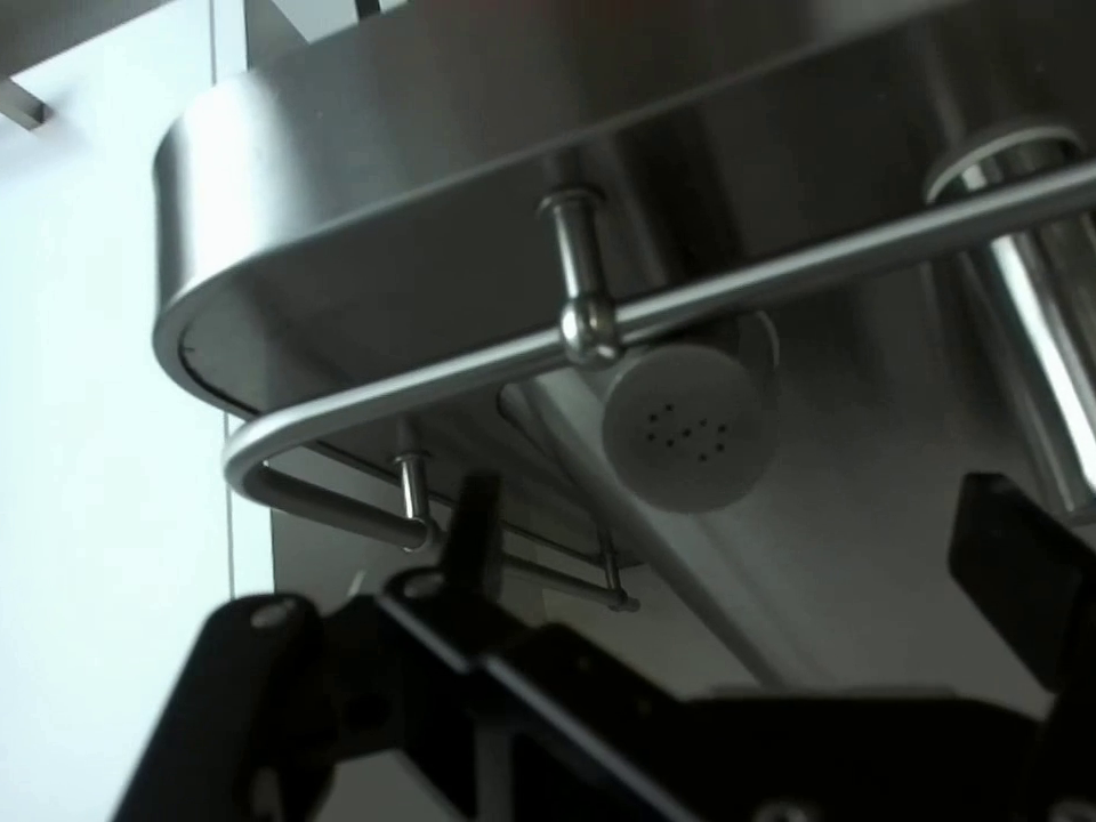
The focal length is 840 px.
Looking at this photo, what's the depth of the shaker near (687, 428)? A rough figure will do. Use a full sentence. The z-distance from the camera to the shaker near (687, 428) is 17 centimetres.
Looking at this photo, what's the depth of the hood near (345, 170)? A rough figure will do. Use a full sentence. The z-distance from the camera to the hood near (345, 170) is 17 centimetres.
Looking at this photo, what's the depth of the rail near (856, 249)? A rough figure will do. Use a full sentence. The z-distance from the camera to the rail near (856, 249) is 15 centimetres.
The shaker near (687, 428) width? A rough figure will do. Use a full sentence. Edge to edge, the shaker near (687, 428) spans 4 centimetres.
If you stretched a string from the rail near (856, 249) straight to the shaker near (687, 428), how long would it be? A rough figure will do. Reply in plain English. Straight-line distance, the rail near (856, 249) to the shaker near (687, 428): 5 centimetres.
